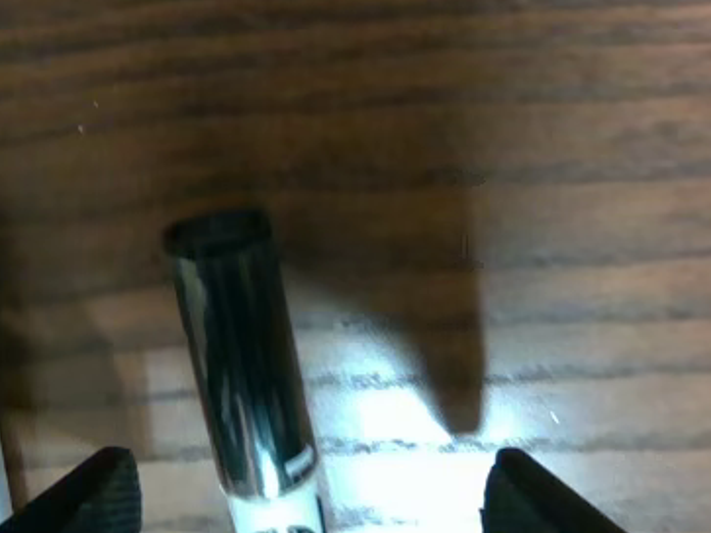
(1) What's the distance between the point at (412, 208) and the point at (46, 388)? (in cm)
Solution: Around 6.2 centimeters.
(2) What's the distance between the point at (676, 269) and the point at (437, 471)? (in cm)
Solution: Around 4.9 centimeters.
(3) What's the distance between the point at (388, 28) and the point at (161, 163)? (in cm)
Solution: Around 3.5 centimeters.
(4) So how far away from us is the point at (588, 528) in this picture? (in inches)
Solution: Approximately 2.8 inches.
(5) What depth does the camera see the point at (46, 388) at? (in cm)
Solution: It's 9.5 centimeters away.
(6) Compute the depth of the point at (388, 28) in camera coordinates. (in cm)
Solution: It's about 8.1 centimeters away.
